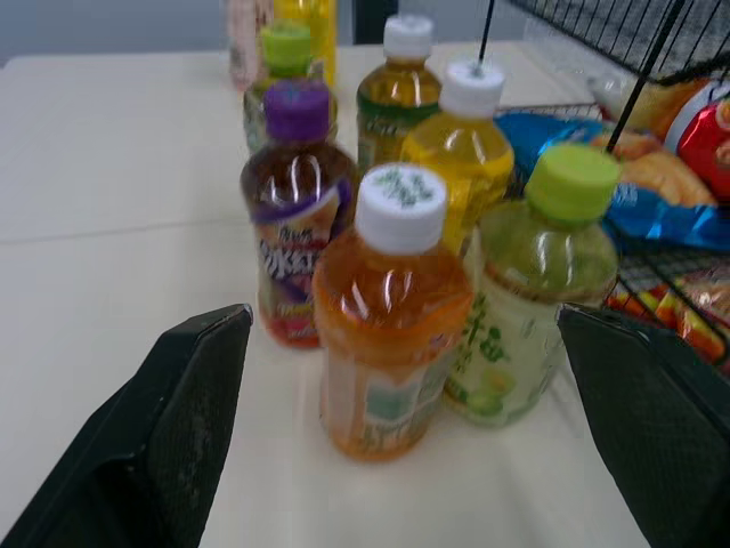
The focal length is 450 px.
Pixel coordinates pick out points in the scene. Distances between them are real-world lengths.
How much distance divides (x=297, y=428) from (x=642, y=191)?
26.0 cm

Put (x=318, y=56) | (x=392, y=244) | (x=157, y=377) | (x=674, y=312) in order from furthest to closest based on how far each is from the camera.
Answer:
1. (x=318, y=56)
2. (x=674, y=312)
3. (x=392, y=244)
4. (x=157, y=377)

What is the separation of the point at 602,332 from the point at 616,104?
1.234 ft

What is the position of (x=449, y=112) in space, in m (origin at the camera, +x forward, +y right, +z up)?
(0.223, 0.041, 0.080)

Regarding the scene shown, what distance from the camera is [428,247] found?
155 mm

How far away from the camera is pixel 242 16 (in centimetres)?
48.0

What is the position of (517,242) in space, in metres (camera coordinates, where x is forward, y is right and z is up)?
(0.181, 0.061, 0.013)

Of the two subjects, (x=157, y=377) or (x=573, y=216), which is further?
(x=573, y=216)

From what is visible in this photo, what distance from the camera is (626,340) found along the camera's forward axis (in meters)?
0.077

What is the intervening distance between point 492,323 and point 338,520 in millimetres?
122

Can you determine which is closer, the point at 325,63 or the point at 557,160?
the point at 557,160

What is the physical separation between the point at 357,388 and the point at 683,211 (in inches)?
10.15

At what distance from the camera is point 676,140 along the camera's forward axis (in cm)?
33.7

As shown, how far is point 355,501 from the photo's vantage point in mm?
224

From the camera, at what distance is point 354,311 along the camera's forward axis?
0.164 meters

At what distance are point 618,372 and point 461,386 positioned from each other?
164mm

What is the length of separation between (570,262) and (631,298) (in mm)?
169

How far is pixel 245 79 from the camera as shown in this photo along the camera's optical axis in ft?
1.734

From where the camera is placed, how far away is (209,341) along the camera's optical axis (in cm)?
7.7

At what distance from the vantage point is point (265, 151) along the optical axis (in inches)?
8.55

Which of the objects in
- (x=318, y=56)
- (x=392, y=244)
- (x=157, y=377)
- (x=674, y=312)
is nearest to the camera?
(x=157, y=377)

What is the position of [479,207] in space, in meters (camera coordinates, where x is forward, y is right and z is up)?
(0.240, 0.060, 0.036)

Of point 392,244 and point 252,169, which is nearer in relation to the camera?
point 392,244
